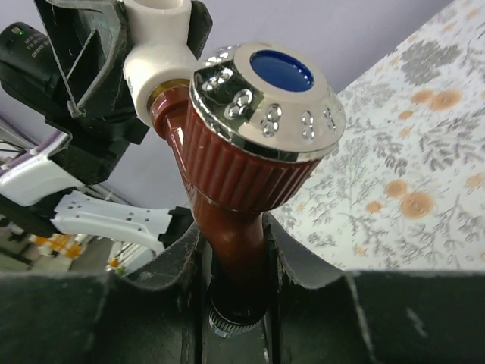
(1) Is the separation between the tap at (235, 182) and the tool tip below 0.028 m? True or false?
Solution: false
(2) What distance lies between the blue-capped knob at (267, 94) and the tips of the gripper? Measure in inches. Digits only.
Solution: 3.3
